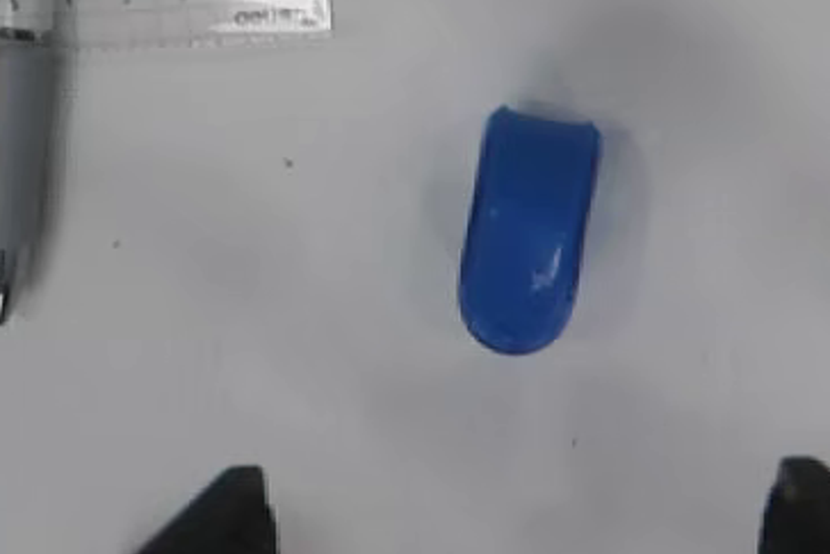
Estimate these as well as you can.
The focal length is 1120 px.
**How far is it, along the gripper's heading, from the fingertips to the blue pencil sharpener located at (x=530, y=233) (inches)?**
About 2.5 inches

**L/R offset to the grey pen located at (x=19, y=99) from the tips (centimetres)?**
8.6 centimetres to the left

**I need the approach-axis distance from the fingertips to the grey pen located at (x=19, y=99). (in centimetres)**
About 9.8 centimetres

